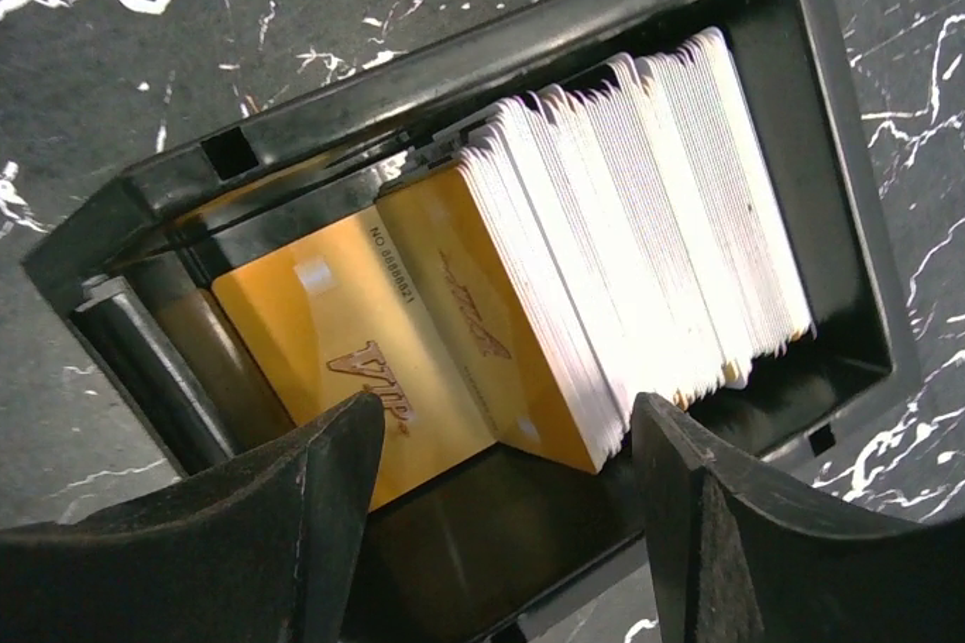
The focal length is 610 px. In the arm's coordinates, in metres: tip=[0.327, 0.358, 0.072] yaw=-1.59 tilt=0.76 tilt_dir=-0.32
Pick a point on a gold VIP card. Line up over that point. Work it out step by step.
Gold VIP card: at (325, 308)
Spot straight below the gripper: (476, 375)
Offset right in the picture: about -0.042 m
Offset up in the picture: about 0.020 m
Picture right, in the arm's axes = (cos(yaw), sin(yaw)) = (cos(-1.59), sin(-1.59)) = (-0.019, -1.000)
Picture up, in the arm's axes = (-sin(yaw), cos(yaw)) = (1.000, -0.019)
Move = offset right * picture right + offset up * picture up = -0.042 * (-0.019, -1.000) + 0.020 * (1.000, -0.019) = (0.021, 0.042) m
Goal = tip + move = (0.327, 0.358) + (0.021, 0.042) = (0.348, 0.400) m
Distance to move = sqrt(0.021^2 + 0.042^2) = 0.047 m
Lined up before the move (within 0.02 m)? 0.047 >= 0.02, so no
